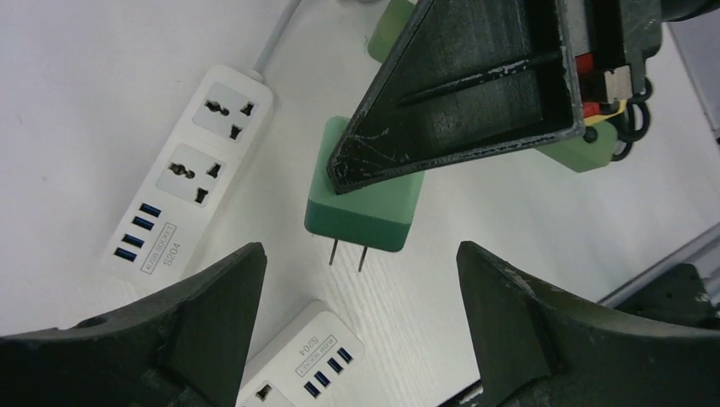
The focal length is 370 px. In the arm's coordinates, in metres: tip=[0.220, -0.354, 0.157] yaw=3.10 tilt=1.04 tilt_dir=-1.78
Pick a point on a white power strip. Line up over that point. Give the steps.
White power strip: pixel (149, 256)
Going straight down, the gripper lands at: (360, 250)
Offset right in the picture ≈ -0.109 m
Offset up in the picture ≈ -0.002 m
Picture right, in the arm's axes = (cos(yaw), sin(yaw)) = (cos(3.10), sin(3.10)) = (-0.999, 0.042)
Picture up, in the arm's axes = (-sin(yaw), cos(yaw)) = (-0.042, -0.999)
Move = offset right × picture right + offset up × picture up = -0.109 × (-0.999, 0.042) + (-0.002) × (-0.042, -0.999) = (0.109, -0.003) m
Goal = tip + move = (0.220, -0.354) + (0.109, -0.003) = (0.329, -0.357) m
Distance to move = √(0.109² + (-0.003)²) = 0.109 m
Lined up to begin with (within 0.02 m)? 0.109 ≥ 0.02, so no
